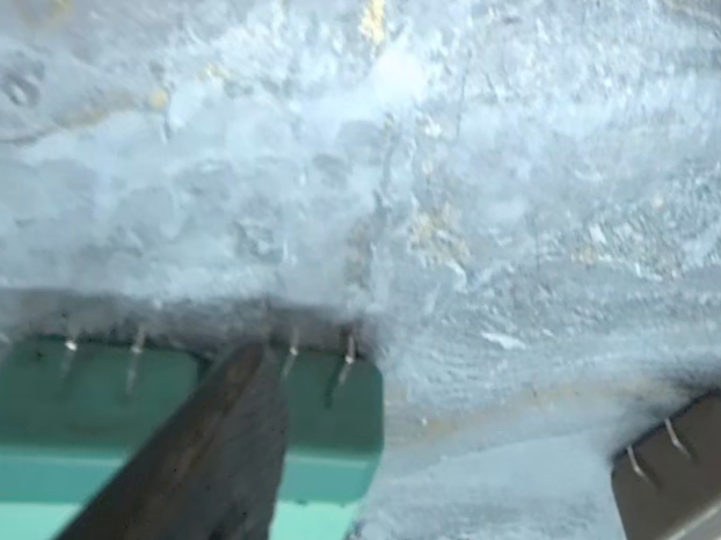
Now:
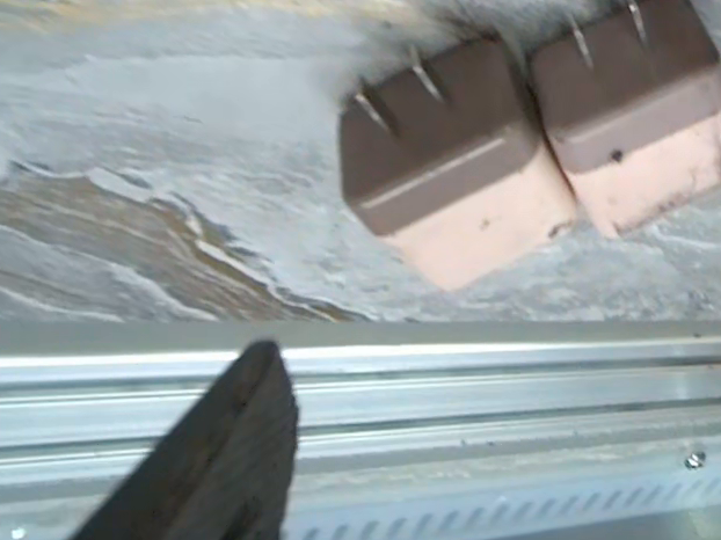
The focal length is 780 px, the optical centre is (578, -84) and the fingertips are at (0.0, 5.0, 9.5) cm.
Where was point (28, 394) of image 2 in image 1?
out of view
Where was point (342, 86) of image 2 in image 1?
[610, 447]
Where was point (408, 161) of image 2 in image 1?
[675, 512]
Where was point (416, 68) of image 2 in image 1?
[666, 427]
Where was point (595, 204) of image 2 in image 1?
out of view
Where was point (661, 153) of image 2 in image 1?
out of view
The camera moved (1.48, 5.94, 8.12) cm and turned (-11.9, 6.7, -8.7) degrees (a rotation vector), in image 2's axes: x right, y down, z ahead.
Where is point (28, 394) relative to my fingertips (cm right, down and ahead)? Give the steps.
Same point in image 1: out of view, so can't triangulate
Depth by eye ~ 20.4 cm
Right of the camera ~ -14.4 cm
Down from the camera ~ 11.7 cm
From the fingertips = (right, down, depth) - fingertips = (-14.4, 11.7, 20.4) - (0.0, 5.0, 9.5) = (-14.4, 6.7, 10.9) cm
Between the fingers? no
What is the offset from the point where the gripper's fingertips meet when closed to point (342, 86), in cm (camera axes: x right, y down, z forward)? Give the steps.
Same point in image 1: (610, 447)
Lens distortion: small, but non-square pixels can throw off triangulation
Depth by eye ~ 17.6 cm
Right of the camera ~ -5.3 cm
Down from the camera ~ 3.6 cm
From the fingertips = (right, down, depth) - fingertips = (-5.3, 3.6, 17.6) - (0.0, 5.0, 9.5) = (-5.3, -1.4, 8.1) cm
Between the fingers? no
